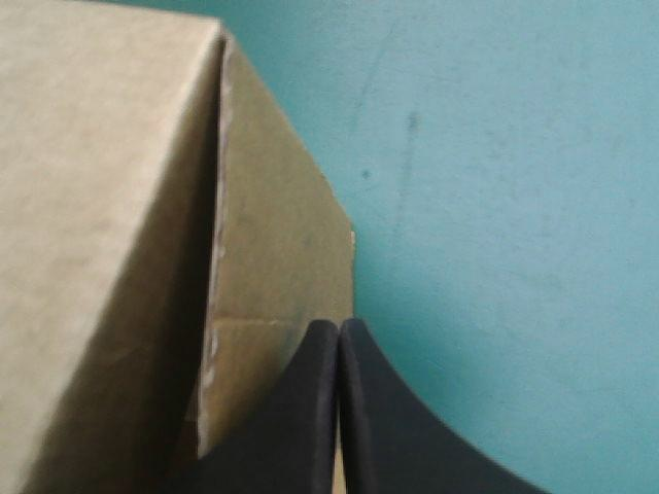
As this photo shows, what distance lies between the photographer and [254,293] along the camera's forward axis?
10.8cm

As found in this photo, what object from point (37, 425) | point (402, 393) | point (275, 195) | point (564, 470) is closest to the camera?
point (37, 425)

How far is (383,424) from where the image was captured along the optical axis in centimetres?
7.6

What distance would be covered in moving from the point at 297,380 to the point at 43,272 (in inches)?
1.74

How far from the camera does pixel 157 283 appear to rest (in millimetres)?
85

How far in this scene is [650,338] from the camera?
23.7 cm

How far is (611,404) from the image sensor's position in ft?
0.771

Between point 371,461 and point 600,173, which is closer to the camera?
point 371,461

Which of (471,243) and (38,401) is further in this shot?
(471,243)

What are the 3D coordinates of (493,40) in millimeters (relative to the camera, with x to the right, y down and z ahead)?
(88, -97, 271)

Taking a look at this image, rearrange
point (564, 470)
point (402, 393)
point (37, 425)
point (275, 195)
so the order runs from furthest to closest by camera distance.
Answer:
point (564, 470) → point (275, 195) → point (402, 393) → point (37, 425)

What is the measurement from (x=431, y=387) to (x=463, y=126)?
0.134m

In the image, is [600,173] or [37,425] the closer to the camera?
[37,425]

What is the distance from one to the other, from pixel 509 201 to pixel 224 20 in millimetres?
189

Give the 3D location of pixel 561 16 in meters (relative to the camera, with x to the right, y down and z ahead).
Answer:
(0.122, -0.108, 0.268)

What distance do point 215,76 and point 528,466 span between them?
22.9 centimetres

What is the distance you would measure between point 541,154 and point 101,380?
0.783 feet

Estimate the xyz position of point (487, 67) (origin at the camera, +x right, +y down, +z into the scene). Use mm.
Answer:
(84, -82, 270)

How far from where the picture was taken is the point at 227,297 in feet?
0.305

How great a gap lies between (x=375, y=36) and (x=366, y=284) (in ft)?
0.447

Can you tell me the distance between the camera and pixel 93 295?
0.073 meters

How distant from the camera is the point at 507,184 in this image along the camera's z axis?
0.259 m

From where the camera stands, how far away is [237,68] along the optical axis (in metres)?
0.099
